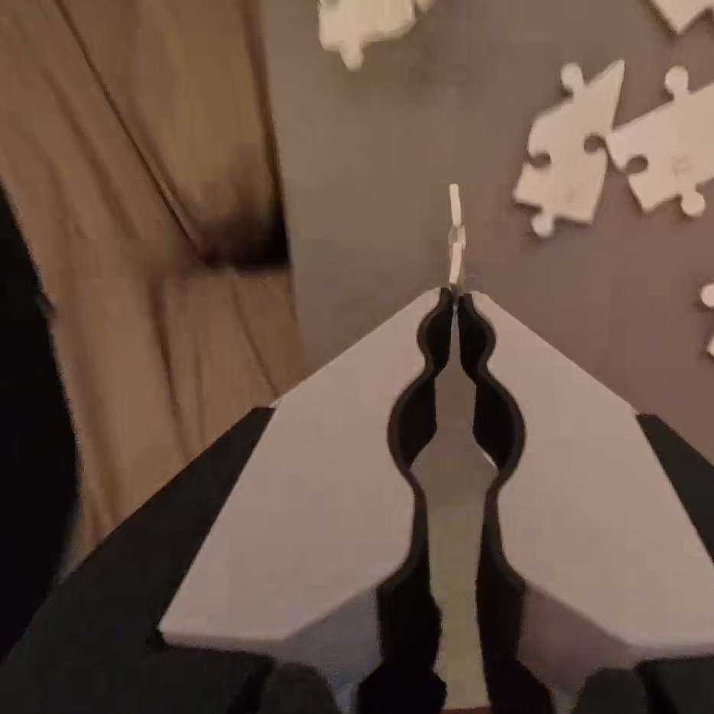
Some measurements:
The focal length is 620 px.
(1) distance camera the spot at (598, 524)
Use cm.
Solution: 7.3 cm
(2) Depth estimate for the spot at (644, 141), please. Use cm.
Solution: 14.9 cm
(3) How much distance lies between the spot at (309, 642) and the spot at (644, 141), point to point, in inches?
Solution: 5.7 in
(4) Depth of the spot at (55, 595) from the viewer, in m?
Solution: 0.074 m
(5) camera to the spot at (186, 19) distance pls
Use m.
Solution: 0.309 m
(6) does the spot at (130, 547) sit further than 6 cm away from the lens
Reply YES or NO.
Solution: YES
